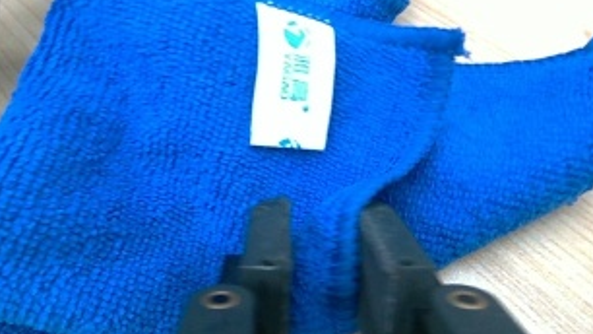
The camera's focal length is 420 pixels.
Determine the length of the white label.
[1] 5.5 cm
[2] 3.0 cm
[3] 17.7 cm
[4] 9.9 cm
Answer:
[2] 3.0 cm
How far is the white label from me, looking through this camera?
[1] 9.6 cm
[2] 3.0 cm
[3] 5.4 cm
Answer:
[1] 9.6 cm
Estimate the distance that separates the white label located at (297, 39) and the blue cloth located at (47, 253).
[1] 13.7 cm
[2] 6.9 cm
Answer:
[2] 6.9 cm
